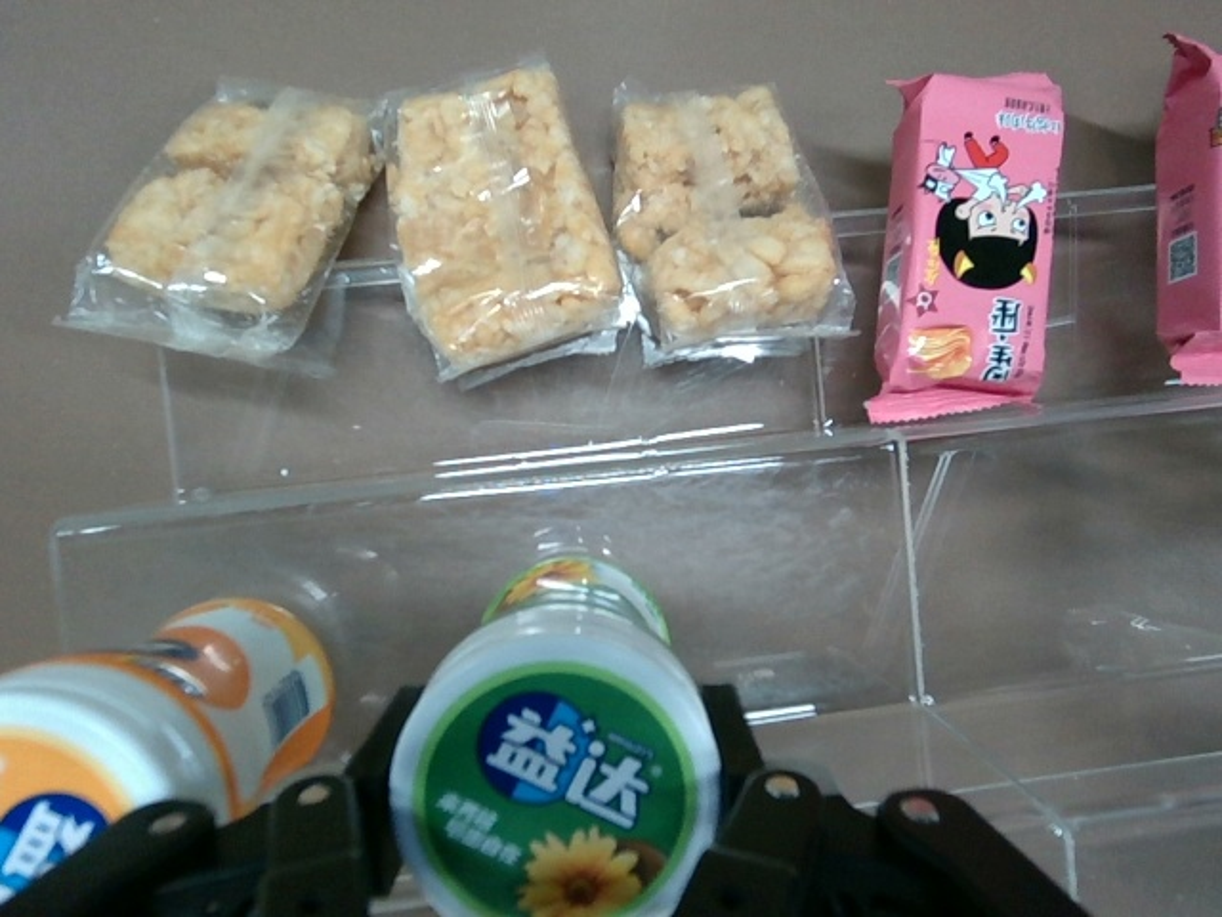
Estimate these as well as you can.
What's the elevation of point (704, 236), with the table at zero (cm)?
Its height is 5 cm.
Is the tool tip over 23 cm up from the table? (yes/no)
no
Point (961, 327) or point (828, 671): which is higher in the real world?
Point (961, 327) is higher.
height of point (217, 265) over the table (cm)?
Its height is 6 cm.
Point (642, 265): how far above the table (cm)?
It's 4 cm up.
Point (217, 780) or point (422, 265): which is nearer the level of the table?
Point (422, 265) is lower.
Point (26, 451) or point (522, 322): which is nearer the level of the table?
It's point (26, 451).
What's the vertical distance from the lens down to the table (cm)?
The camera is at 29 cm.
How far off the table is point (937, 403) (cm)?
Its height is 6 cm.
